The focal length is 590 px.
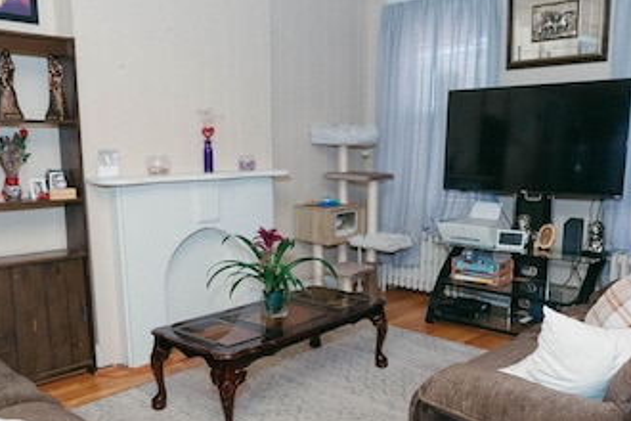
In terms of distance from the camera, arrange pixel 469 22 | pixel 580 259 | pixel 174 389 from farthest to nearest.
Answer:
1. pixel 469 22
2. pixel 580 259
3. pixel 174 389

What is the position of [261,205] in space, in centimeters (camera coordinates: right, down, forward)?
(-38, -2, 415)

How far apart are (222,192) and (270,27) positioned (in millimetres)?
1384

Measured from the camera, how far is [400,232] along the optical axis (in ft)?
16.5

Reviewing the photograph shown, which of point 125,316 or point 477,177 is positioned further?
point 477,177

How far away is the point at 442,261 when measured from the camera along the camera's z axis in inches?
190

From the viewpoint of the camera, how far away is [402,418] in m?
2.76

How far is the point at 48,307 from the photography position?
10.5ft

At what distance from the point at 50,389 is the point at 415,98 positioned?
133 inches

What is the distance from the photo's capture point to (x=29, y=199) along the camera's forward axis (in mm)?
3254

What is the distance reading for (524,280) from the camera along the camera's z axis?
4.02 meters

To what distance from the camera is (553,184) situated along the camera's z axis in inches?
155

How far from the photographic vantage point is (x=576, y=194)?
152 inches

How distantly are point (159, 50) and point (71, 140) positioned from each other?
31.7 inches

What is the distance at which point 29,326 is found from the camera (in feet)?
10.3

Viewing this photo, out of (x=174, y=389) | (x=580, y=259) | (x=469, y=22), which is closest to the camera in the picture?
(x=174, y=389)

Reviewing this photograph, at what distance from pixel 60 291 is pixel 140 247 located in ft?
1.63

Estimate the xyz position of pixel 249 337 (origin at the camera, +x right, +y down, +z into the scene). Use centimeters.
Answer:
(-30, 58, 266)

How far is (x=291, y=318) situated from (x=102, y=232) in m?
1.28

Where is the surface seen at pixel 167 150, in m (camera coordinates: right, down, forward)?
(-0.93, -0.37, 3.80)

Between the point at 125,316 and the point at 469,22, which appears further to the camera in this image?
the point at 469,22

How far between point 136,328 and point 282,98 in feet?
6.95

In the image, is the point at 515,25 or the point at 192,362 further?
the point at 515,25
